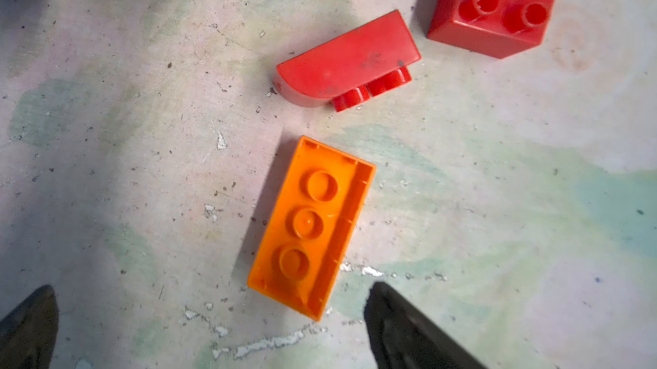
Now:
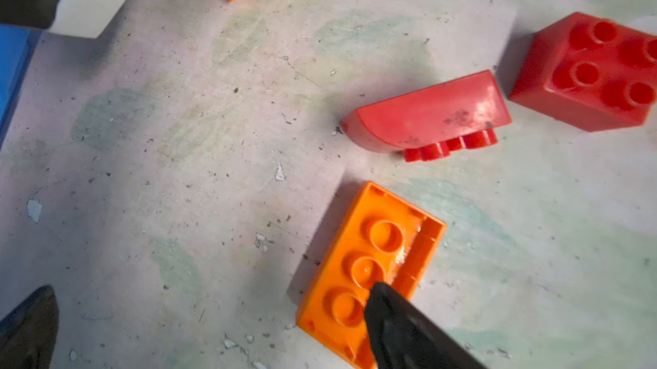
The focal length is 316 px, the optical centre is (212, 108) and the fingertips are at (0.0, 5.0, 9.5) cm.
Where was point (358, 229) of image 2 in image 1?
[297, 184]
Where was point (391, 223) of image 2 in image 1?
[326, 173]
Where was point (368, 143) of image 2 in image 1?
[298, 99]
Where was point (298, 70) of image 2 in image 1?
[228, 36]
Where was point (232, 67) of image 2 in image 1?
[163, 42]
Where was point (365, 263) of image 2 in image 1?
[307, 215]
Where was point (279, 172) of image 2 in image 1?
[221, 141]
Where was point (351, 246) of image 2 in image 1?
[293, 201]
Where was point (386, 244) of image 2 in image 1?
[324, 193]
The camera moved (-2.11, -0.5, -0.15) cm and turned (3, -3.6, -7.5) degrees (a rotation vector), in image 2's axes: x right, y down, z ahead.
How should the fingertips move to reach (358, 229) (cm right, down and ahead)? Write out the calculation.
Same point in image 1: (297, 184)
Lens distortion: small
Corrected for the turn = (297, 184) rotated by (-3, 3.6, 7.5) degrees = (308, 215)
Disparity in x = 308 − 358 = -50 px
Pixels from centre = 308 − 212 = 96 px
Depth = (focal length × move right − pixels from centre × move ahead) / disparity = (316 × (-2.11) − 96 × (-0.15)) / (-50) = (-666.76 − (-14.4)) / (-50) = -652.36 / (-50) = 13.0 cm
Right of the camera ≈ 6.1 cm
Down from the camera ≈ 4.7 cm
Offset = (right, down, depth) − fingertips = (6.1, 4.7, 13.0) − (0.0, 5.0, 9.5) = (6.1, -0.3, 3.5) cm
Between the fingers? no
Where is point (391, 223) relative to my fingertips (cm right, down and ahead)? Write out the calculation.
Same point in image 1: (326, 173)
Lens distortion: small
Corrected for the turn = (326, 173) rotated by (-3, 3.6, 7.5) degrees = (340, 209)
Disparity in x = 340 − 391 = -51 px
Pixels from centre = 340 − 212 = 128 px
Depth = (focal length × move right − pixels from centre × move ahead) / disparity = (316 × (-2.11) − 128 × (-0.15)) / (-51) = (-666.76 − (-19.2)) / (-51) = -647.56 / (-51) = 12.7 cm
Right of the camera ≈ 7.2 cm
Down from the camera ≈ 4.3 cm
Offset = (right, down, depth) − fingertips = (7.2, 4.3, 12.7) − (0.0, 5.0, 9.5) = (7.2, -0.7, 3.2) cm
Between the fingers? no
